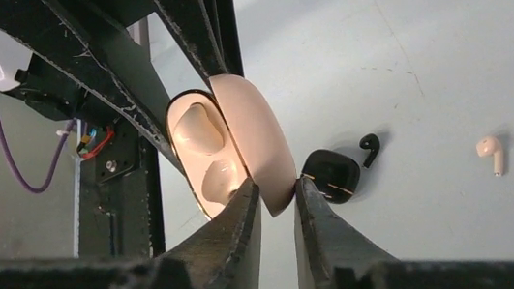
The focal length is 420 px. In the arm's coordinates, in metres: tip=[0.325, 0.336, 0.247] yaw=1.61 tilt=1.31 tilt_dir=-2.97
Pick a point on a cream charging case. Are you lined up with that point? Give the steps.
Cream charging case: at (250, 138)
Going straight down, the gripper lands at: (278, 185)
Offset right in the picture ≈ 0.001 m
Offset up in the picture ≈ 0.009 m
Picture right, in the arm's axes = (cos(yaw), sin(yaw)) = (cos(1.61), sin(1.61)) = (-0.039, 0.999)
Picture up, in the arm's axes = (-sin(yaw), cos(yaw)) = (-0.999, -0.039)
Move = offset right * picture right + offset up * picture up = 0.001 * (-0.039, 0.999) + 0.009 * (-0.999, -0.039) = (-0.009, 0.001) m
Target = tip + move = (0.325, 0.336) + (-0.009, 0.001) = (0.316, 0.337) m
Length of the move = sqrt((-0.009)^2 + 0.001^2) = 0.009 m
Lined up (within 0.02 m)? 0.009 < 0.02, so yes
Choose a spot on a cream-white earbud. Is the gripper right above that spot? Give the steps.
Cream-white earbud: at (198, 136)
Going straight down, the gripper lands at: (278, 185)
Offset right in the picture ≈ -0.021 m
Offset up in the picture ≈ 0.016 m
Picture right, in the arm's axes = (cos(yaw), sin(yaw)) = (cos(1.61), sin(1.61)) = (-0.039, 0.999)
Picture up, in the arm's axes = (-sin(yaw), cos(yaw)) = (-0.999, -0.039)
Move = offset right * picture right + offset up * picture up = -0.021 * (-0.039, 0.999) + 0.016 * (-0.999, -0.039) = (-0.015, -0.022) m
Target = tip + move = (0.325, 0.336) + (-0.015, -0.022) = (0.310, 0.314) m
Length of the move = sqrt((-0.015)^2 + (-0.022)^2) = 0.027 m
Lined up (within 0.02 m)? 0.027 >= 0.02, so no
